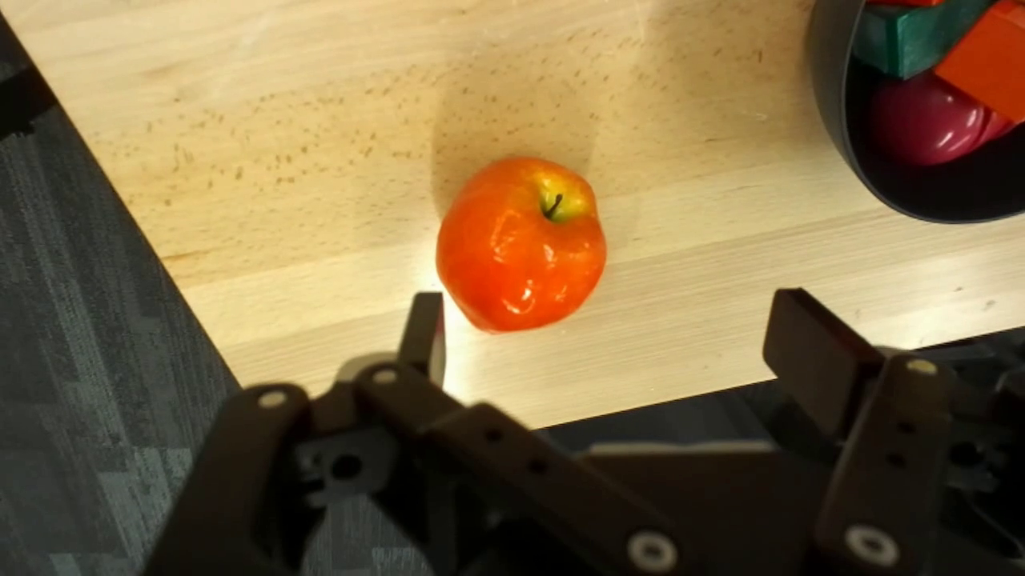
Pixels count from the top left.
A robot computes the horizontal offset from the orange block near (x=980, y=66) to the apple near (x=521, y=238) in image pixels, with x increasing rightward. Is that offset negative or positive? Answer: negative
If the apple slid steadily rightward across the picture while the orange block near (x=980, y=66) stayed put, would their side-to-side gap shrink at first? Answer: yes
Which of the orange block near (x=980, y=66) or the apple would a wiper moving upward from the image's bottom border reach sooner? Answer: the apple
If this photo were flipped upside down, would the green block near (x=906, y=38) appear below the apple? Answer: yes
